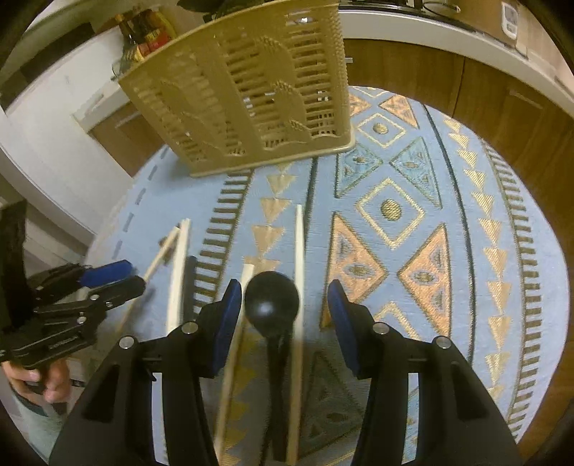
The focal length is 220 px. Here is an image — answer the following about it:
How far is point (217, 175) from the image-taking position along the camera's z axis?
0.223 metres

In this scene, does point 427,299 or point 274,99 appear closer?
point 427,299

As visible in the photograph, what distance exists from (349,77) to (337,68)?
10.57 inches

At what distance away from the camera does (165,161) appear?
27.3 centimetres

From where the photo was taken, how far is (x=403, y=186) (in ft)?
0.533

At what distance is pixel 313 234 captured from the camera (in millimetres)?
164

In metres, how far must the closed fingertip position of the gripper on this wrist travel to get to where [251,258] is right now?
0.051

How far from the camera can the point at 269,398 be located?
11.7cm

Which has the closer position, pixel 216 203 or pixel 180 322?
pixel 180 322

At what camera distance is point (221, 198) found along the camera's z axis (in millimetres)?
205

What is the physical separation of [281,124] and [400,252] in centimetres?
13.7

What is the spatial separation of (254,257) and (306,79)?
0.140 metres

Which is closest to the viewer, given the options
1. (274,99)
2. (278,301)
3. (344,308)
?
(344,308)

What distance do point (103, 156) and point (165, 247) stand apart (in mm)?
646

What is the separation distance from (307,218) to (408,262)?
8.3cm

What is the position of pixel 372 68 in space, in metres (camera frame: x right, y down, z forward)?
(0.154, -0.293, 0.289)

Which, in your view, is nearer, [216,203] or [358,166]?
[358,166]

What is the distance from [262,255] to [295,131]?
10.7 cm

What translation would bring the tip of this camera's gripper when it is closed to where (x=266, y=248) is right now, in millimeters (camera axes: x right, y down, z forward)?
(-16, -25, 40)

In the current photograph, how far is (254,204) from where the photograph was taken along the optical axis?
19.1 centimetres

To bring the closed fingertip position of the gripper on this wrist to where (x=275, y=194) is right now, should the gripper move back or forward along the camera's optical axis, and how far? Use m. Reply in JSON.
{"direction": "forward", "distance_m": 0.061}

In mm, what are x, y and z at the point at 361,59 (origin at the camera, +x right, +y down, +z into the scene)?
(130, -300, 276)

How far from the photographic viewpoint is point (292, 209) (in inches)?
7.03

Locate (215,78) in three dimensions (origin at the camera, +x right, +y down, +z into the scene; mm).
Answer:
(-51, -112, 125)

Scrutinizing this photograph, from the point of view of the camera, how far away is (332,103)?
149 mm

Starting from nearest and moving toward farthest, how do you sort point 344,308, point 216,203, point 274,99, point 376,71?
point 344,308 → point 274,99 → point 216,203 → point 376,71

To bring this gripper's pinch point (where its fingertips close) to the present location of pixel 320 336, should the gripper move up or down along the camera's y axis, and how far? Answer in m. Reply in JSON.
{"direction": "down", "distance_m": 0.030}
